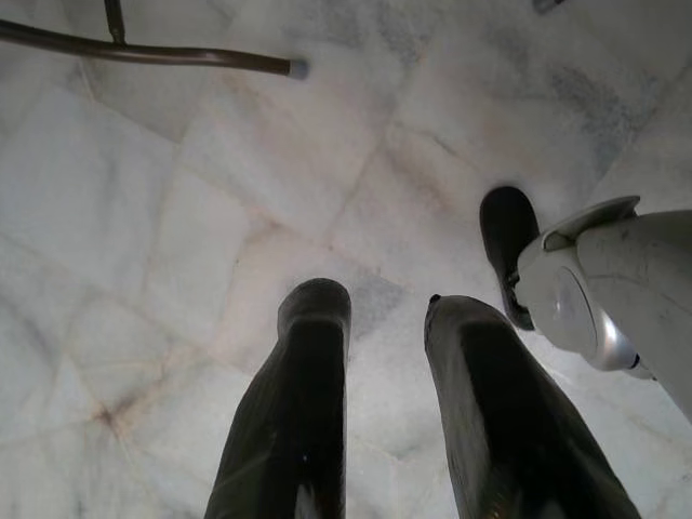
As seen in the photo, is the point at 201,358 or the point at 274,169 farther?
the point at 201,358

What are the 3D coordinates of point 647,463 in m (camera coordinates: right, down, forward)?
(0.416, 0.288, 0.618)

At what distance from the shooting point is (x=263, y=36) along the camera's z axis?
2.056 ft

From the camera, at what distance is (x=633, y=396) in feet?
1.997

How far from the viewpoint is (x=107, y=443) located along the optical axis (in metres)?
0.793

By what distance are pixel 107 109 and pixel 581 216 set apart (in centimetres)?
71.1

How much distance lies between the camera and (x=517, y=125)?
23.13 inches

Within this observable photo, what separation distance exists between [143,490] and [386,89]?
0.801m

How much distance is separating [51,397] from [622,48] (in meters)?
1.066

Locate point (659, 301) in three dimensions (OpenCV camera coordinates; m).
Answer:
(0.127, 0.017, 0.181)

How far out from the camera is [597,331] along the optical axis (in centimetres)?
24.8

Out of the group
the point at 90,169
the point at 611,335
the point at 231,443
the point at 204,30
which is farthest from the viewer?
the point at 90,169

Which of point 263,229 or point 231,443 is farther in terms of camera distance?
point 263,229

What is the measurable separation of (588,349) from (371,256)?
40.5cm

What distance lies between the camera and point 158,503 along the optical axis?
788mm

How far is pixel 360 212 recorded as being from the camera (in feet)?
2.097

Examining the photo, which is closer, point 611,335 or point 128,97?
point 611,335

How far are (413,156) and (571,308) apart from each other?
382mm

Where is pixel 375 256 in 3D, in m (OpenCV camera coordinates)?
(0.035, -0.003, 0.644)

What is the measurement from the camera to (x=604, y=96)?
56.4 centimetres

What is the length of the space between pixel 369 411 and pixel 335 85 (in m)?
0.485

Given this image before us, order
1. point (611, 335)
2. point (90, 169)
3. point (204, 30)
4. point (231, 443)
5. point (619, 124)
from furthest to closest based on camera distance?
point (90, 169)
point (204, 30)
point (619, 124)
point (611, 335)
point (231, 443)

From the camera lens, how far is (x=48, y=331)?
78.6cm
